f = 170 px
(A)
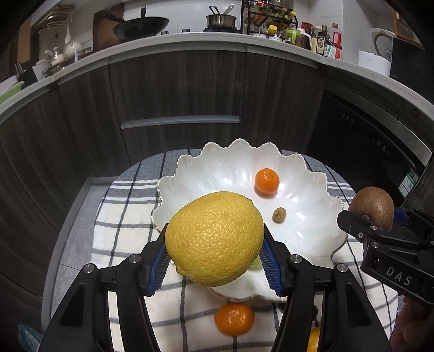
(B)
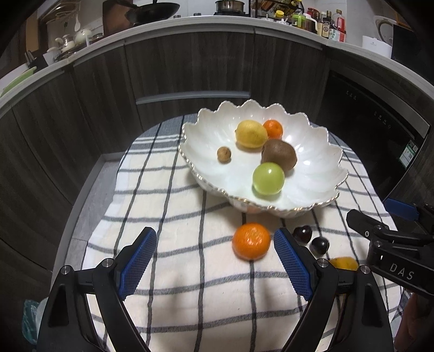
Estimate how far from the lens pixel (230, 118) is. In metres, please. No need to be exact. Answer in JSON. {"estimate_m": 0.34}
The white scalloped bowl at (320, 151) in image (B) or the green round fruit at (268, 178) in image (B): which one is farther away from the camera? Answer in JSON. {"estimate": "white scalloped bowl"}
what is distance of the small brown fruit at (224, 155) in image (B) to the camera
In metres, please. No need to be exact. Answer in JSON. {"estimate_m": 0.29}
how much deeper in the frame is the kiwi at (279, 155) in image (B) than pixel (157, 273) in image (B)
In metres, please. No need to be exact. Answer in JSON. {"estimate_m": 0.07}
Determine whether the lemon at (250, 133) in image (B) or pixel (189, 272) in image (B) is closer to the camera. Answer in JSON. {"estimate": "pixel (189, 272) in image (B)"}
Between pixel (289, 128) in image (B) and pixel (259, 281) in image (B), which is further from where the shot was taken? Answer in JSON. {"estimate": "pixel (289, 128) in image (B)"}
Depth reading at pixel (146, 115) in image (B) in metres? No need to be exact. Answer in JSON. {"estimate_m": 0.80}
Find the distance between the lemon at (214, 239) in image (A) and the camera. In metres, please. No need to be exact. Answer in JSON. {"estimate_m": 0.07}
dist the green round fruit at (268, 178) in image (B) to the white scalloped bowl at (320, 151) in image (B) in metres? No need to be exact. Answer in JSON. {"estimate_m": 0.16}
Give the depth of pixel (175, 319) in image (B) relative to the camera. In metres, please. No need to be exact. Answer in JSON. {"estimate_m": 0.14}
